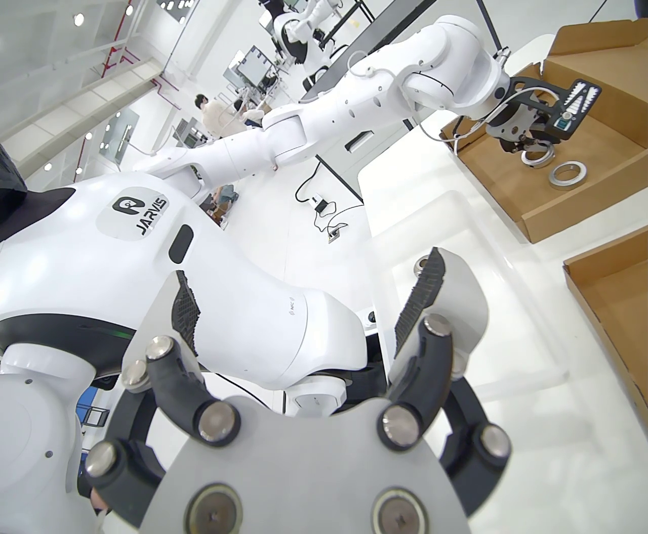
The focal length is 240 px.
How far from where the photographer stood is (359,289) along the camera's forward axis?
1.459 m

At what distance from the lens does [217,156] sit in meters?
0.470

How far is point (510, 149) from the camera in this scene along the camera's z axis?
38.7cm

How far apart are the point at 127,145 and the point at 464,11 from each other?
6640 mm

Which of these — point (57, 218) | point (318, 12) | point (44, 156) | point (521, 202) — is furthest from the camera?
point (44, 156)

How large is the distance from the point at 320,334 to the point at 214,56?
620.6 cm

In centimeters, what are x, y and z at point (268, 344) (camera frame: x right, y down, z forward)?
(-8.0, 14.7, 42.0)

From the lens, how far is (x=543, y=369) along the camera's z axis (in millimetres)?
284

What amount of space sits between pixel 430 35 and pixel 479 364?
45.2 cm

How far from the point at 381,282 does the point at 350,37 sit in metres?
3.664

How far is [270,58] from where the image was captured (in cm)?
436.3

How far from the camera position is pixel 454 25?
0.283 m

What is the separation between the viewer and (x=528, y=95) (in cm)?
30.5

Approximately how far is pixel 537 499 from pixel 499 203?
42.4cm

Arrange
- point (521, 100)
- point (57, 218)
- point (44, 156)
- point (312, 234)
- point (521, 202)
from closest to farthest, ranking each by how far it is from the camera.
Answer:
point (57, 218)
point (521, 100)
point (521, 202)
point (312, 234)
point (44, 156)

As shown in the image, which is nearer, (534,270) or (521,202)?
(534,270)

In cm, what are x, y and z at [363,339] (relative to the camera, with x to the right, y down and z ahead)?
(11.7, 19.1, 57.6)

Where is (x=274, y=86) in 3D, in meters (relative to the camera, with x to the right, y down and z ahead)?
(-0.653, -2.876, 3.966)

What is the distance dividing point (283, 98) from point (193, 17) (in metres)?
2.509

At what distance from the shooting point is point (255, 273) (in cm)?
44.7

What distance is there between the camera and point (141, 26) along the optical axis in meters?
4.388

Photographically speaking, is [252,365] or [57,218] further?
[252,365]
